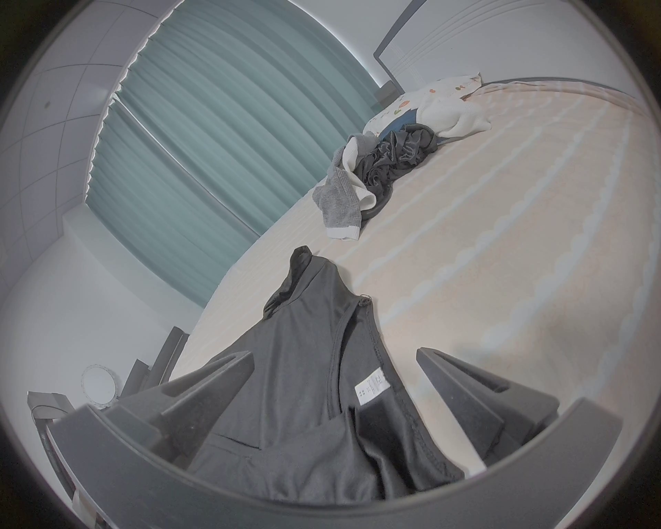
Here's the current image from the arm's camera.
Prompt: Where along the depth axis is the spot at pixel (x=357, y=116), counting from the camera? Tell me briefly.
Response: Estimated at 122.0 cm.

Prompt: Find the distance between the spot at pixel (x=291, y=111) and the camera. Tell me briefly.
Response: Estimated at 114.1 cm.

Prompt: From the viewpoint of this shot, is the spot at pixel (x=347, y=270) under 10 cm away?
Response: nope

Prompt: Could you work out the distance between the spot at pixel (x=357, y=116) and the spot at pixel (x=347, y=270)? Tell me briefly.
Response: It's about 157.8 cm.

Prompt: please estimate depth for the spot at pixel (x=321, y=163)
Tell me briefly.
Response: About 140.3 cm from the camera.

Prompt: Compute the depth of the spot at pixel (x=310, y=223) in camera coordinates. Tell me briefly.
Response: Close to 58.7 cm.

